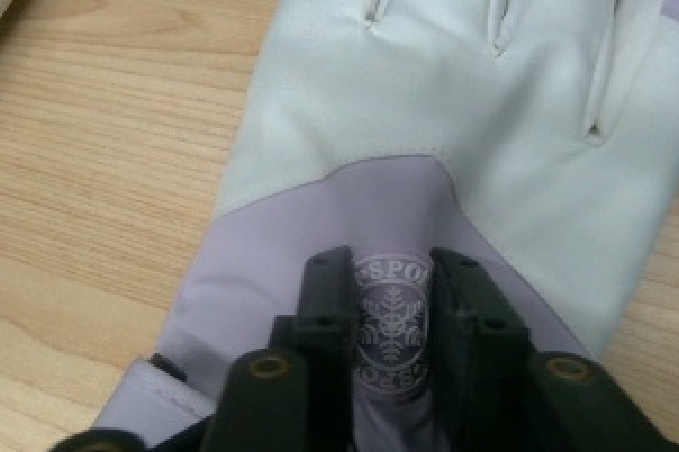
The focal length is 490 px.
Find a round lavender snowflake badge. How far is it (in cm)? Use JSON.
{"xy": [392, 275], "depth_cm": 8.4}
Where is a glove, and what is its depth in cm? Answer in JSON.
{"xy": [475, 129], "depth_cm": 9.4}
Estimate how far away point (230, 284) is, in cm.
10.0
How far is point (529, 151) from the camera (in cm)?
9.6
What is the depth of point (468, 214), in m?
0.095
